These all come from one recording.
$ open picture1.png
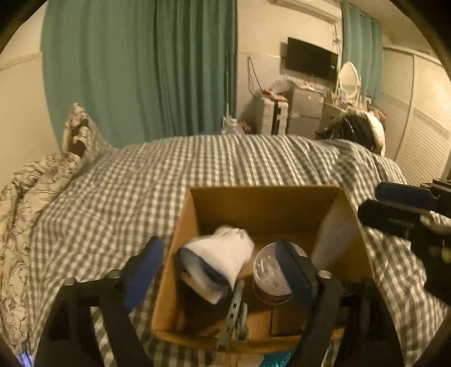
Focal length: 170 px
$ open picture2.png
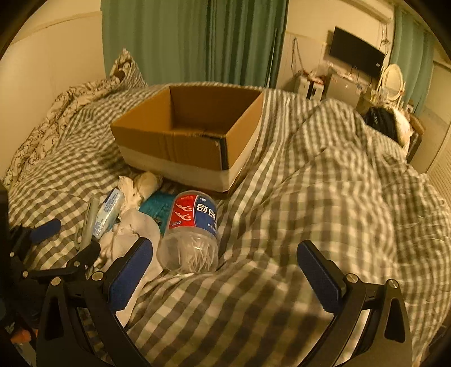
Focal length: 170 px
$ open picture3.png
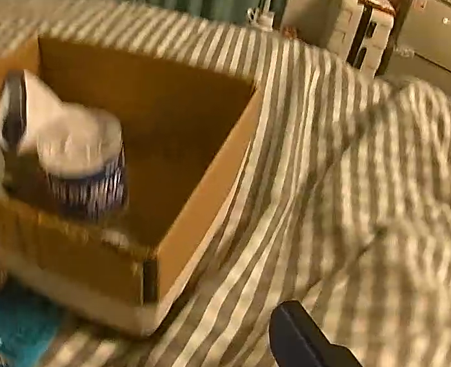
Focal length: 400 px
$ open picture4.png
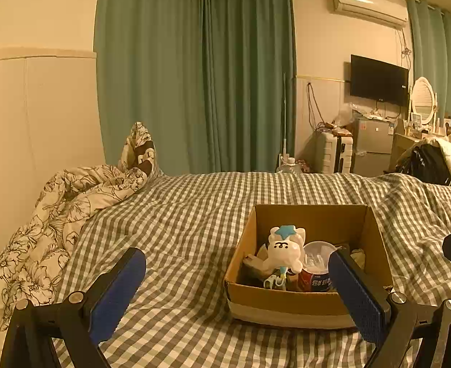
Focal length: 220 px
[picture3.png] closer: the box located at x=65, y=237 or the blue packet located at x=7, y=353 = The box.
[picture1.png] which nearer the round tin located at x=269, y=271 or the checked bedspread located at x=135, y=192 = The round tin.
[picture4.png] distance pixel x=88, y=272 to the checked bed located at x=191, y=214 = 0.28 metres.
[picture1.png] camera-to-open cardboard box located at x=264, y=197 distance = 0.23 metres.
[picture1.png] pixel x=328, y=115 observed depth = 1.60 metres.
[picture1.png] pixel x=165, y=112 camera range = 1.89 metres.
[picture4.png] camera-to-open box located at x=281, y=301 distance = 0.23 metres.
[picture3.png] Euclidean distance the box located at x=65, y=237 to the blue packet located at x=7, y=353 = 0.11 metres.
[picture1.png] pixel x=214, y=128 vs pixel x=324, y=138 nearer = Pixel x=324, y=138.
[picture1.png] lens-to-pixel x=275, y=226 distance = 0.27 metres.
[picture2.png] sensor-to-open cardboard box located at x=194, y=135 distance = 0.18 metres.
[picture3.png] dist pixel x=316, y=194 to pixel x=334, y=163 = 0.05 metres.
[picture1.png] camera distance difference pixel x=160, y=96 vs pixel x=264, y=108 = 0.23 metres.
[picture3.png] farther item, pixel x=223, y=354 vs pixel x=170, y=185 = Pixel x=170, y=185.
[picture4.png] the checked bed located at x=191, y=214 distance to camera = 0.54 metres.
